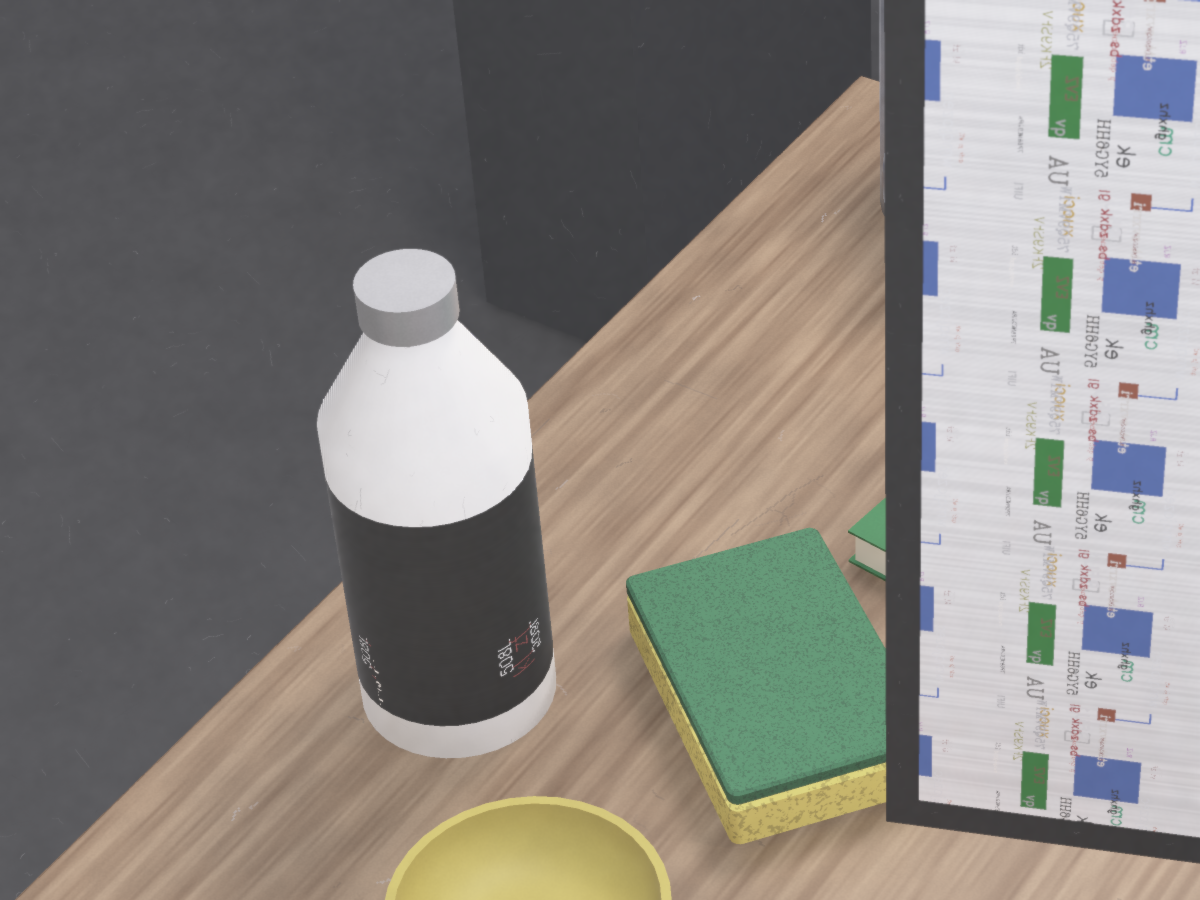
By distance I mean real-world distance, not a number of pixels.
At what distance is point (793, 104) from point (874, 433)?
138.6cm

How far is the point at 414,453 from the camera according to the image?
35.15 inches

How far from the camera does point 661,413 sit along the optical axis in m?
1.094

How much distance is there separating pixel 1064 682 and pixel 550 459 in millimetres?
343

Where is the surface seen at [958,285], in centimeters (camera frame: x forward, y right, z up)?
(69.3, 8.2, 3.8)

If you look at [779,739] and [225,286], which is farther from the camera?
[225,286]

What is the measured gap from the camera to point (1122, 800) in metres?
0.792

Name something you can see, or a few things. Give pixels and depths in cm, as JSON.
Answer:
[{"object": "sponge", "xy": [768, 681], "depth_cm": 95.5}]

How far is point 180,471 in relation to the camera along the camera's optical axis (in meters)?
2.335

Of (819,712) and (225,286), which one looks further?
(225,286)

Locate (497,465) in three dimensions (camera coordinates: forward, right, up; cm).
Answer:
(90.3, -3.1, -0.5)

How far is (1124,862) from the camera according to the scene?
3.027 feet

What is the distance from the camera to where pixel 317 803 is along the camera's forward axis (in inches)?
37.87

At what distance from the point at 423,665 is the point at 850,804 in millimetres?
140

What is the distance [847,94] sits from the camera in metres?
1.237

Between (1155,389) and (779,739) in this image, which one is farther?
(779,739)

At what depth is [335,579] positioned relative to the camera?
7.326 feet

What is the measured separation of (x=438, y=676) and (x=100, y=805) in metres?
1.180
